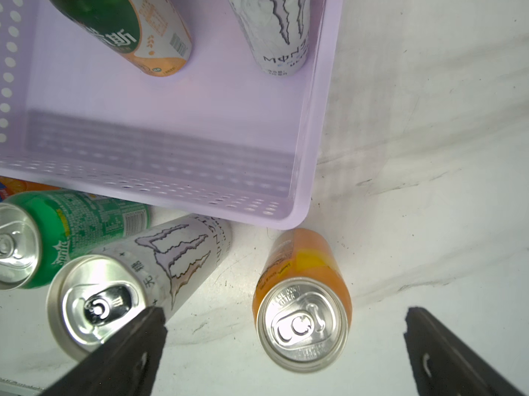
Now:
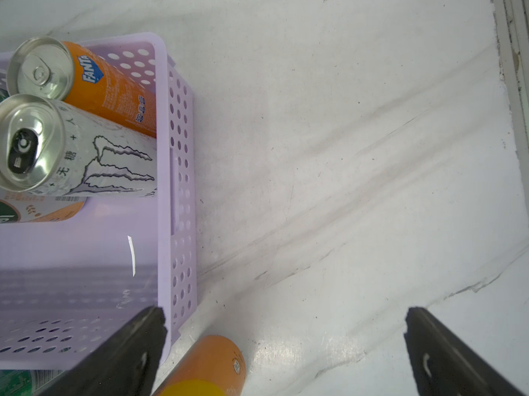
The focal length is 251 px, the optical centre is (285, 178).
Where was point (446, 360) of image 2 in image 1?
on the gripper
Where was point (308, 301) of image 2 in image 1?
[408, 217]
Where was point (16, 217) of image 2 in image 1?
[135, 45]
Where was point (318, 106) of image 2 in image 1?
[468, 14]
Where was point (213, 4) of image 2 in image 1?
out of view
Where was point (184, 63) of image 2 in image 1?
out of view
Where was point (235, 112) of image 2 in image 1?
[370, 0]
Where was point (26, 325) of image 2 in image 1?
[114, 175]
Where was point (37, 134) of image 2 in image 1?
out of view
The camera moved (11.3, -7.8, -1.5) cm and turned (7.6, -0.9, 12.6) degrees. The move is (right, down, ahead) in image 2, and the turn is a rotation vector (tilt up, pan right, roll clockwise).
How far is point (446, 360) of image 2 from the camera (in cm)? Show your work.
In image 1: it moves with the camera, so can't triangulate
Depth by eye ≈ 7.2 cm
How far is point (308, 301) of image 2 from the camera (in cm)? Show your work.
In image 1: (408, 217)
Lens distortion: small, but non-square pixels can throw off triangulation
Depth by eye ≈ 26.1 cm
